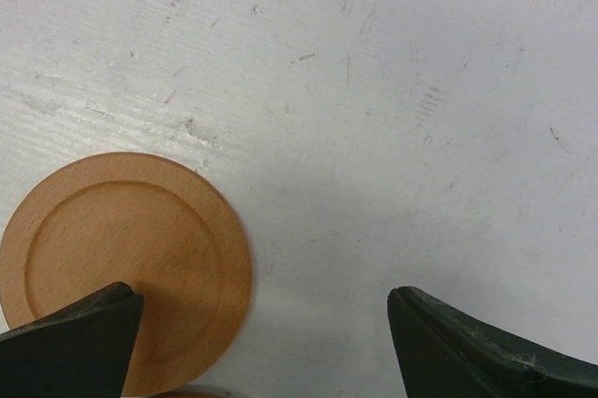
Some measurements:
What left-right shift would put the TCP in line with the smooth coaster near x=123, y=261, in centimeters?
5.0 centimeters to the left
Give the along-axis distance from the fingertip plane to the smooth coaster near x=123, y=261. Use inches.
0.5 inches
